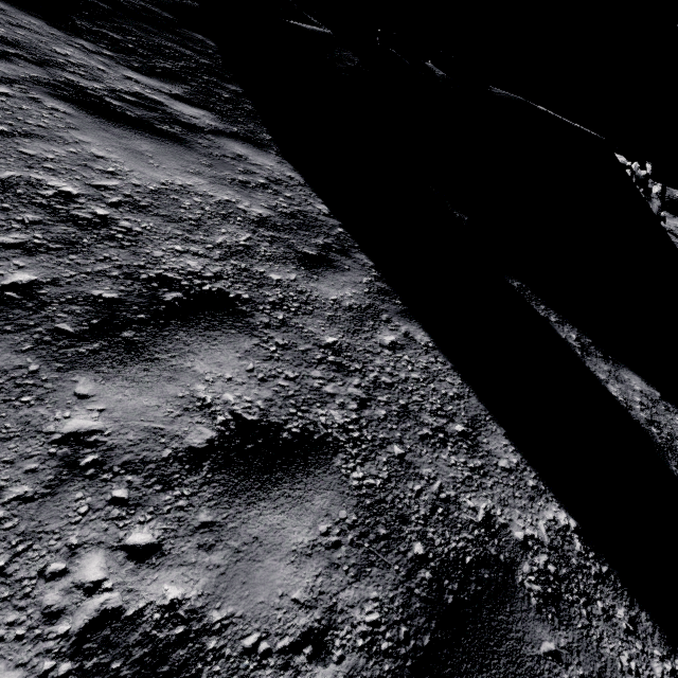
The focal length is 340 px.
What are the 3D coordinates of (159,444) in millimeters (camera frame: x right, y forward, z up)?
(-783, 1479, -460)

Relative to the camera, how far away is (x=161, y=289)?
2.13 metres

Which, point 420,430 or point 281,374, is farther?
point 420,430

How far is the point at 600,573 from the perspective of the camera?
200 centimetres

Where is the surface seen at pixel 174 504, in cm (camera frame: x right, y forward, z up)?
(-65, 134, -66)

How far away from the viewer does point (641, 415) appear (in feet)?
12.7

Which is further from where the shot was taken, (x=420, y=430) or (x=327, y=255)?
(x=327, y=255)

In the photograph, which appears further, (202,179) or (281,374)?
(202,179)

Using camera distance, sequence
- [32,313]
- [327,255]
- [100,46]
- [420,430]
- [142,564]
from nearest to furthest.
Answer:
[142,564]
[32,313]
[420,430]
[327,255]
[100,46]

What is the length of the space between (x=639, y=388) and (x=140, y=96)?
7610 mm

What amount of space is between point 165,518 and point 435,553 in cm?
125

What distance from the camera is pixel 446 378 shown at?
2.74 metres

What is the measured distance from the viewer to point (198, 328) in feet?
6.65

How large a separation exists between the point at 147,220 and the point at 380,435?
2311 mm

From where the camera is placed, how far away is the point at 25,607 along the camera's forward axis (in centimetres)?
100

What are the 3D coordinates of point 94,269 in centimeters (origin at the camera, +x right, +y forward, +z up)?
(-145, 202, 41)

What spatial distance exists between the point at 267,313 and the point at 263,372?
21.5 inches

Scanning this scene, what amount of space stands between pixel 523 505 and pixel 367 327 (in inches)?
63.2

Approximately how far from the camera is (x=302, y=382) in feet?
6.79

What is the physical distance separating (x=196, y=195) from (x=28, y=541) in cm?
286

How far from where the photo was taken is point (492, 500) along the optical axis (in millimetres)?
2045

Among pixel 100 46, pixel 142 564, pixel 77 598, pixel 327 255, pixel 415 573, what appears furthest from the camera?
pixel 100 46

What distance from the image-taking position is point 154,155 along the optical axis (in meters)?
3.38
